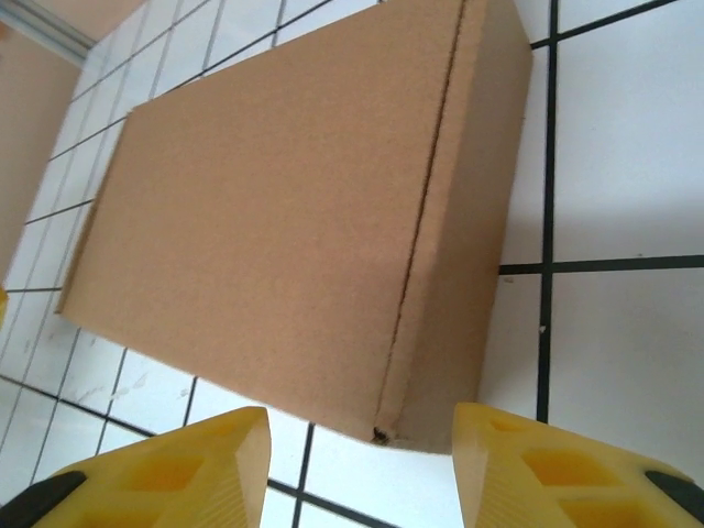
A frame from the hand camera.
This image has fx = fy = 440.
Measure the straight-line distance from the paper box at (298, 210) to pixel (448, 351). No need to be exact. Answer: ~8 cm.
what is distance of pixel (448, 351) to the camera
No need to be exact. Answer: ~14 cm.
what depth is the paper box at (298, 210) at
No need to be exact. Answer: ~17 cm.
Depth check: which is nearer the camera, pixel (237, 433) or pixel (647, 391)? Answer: Pixel (237, 433).
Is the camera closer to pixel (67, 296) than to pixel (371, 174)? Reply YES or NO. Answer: NO.
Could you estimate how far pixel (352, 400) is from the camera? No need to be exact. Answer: ~13 cm.
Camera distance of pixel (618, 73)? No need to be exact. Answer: ~16 cm.
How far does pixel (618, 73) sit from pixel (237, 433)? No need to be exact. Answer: ~18 cm.
